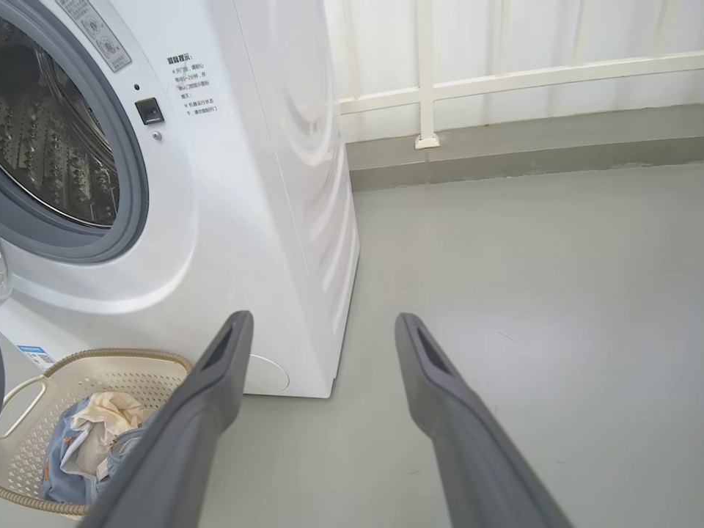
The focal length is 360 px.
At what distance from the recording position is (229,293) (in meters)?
0.419

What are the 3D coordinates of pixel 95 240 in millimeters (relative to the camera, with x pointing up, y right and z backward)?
(30, -325, -426)

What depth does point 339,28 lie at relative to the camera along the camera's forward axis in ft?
3.267

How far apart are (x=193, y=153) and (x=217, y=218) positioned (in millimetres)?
67

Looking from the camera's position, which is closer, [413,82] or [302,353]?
[302,353]

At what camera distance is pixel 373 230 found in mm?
946

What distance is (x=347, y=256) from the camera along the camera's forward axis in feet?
2.318

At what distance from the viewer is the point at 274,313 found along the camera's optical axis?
429mm

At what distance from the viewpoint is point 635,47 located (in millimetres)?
957

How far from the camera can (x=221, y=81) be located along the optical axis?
27.5 centimetres

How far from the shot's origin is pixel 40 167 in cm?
53.0

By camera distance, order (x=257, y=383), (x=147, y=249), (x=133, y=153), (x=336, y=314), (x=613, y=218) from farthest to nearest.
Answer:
(x=613, y=218), (x=336, y=314), (x=257, y=383), (x=147, y=249), (x=133, y=153)

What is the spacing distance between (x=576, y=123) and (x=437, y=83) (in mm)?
419

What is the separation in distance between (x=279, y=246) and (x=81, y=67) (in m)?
0.239

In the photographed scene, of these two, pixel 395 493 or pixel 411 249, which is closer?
pixel 395 493

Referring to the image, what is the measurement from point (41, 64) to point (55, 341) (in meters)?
0.459

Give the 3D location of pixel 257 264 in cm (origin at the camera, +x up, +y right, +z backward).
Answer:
(-0.1, -10.2, -38.6)

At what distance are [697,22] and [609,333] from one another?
2.834 ft

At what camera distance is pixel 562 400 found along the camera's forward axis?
1.699ft

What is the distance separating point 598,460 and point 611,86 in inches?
42.32

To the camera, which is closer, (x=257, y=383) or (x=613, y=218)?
(x=257, y=383)

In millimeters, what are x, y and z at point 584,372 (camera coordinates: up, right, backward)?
(-155, 330, -547)

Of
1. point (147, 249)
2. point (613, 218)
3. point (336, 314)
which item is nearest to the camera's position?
point (147, 249)
